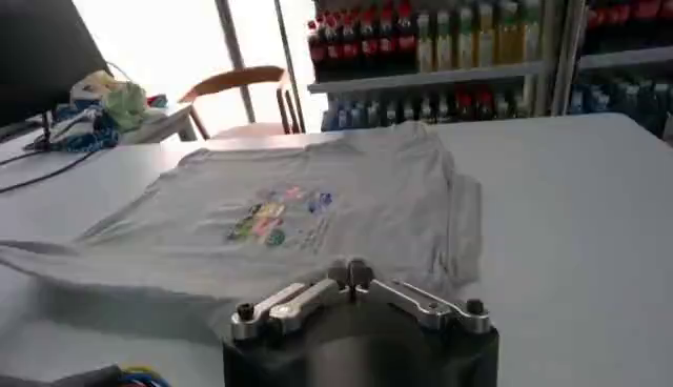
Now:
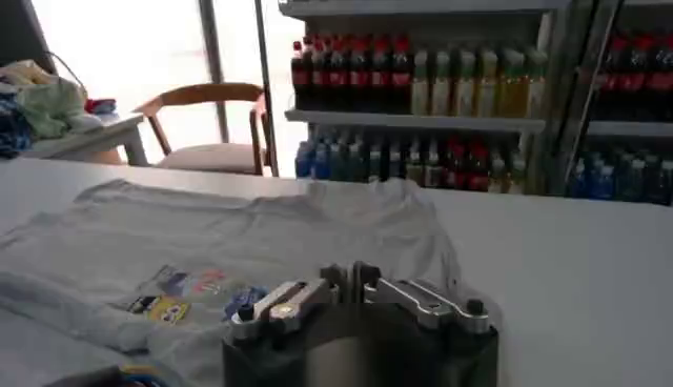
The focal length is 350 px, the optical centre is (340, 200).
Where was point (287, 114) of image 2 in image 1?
[310, 87]
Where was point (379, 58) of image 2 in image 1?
[385, 25]
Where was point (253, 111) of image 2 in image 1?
[279, 89]
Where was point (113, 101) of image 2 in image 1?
[164, 96]
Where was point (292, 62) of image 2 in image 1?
[309, 40]
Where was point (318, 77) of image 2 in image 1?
[333, 50]
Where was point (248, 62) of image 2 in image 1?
[265, 46]
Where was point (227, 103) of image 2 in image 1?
[250, 87]
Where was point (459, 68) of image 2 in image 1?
[458, 24]
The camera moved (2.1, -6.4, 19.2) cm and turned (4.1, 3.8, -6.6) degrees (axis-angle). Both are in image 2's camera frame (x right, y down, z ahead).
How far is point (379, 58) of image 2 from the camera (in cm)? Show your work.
In image 1: (385, 25)
Lens distortion: small
With the camera's turn undone = (385, 25) rotated by (-4.1, -3.8, 6.6) degrees = (378, 61)
Disparity in y = 61 - 58 = 3 px, too small to triangulate
Estimated depth ≈ 115.5 cm
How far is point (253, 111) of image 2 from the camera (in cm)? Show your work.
In image 1: (279, 89)
Lens distortion: small
With the camera's turn undone = (279, 89) rotated by (-4.1, -3.8, 6.6) degrees = (268, 107)
Disparity in x = 268 - 253 = 15 px
Pixels from centre = 268 - 340 = -72 px
Depth = (focal length × move right - pixels from centre × move ahead) / disparity = (350 × 2.1 - (-72) × 19.2) / 15 = (735 - (-1382.4)) / 15 = 2117.4 / 15 = 141.2 cm
